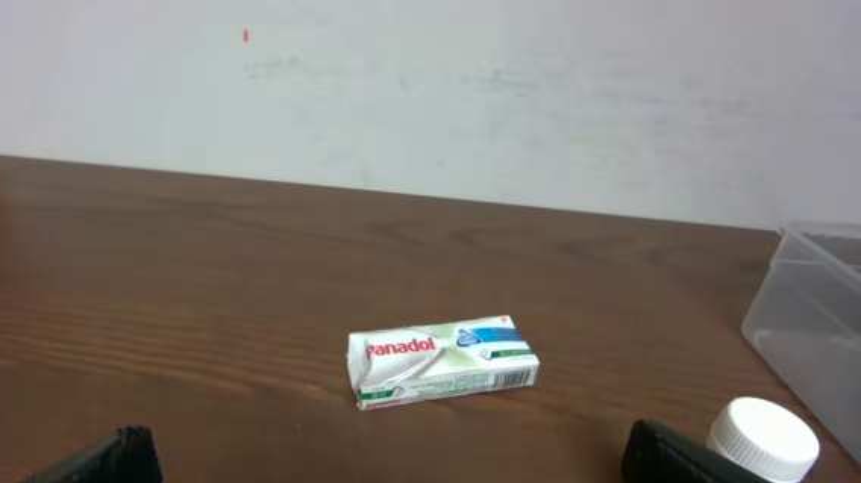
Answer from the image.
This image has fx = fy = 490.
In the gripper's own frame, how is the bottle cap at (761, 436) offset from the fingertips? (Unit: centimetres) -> right by 13.8 cm, down by 5.8 cm, forward by 6.1 cm
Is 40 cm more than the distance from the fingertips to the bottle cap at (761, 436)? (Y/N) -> Y
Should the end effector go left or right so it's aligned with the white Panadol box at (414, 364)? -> right
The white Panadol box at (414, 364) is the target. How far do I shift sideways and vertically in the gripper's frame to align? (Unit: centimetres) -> right by 2.2 cm, down by 11.9 cm
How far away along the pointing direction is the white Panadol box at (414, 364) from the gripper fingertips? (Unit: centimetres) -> 18.7 cm
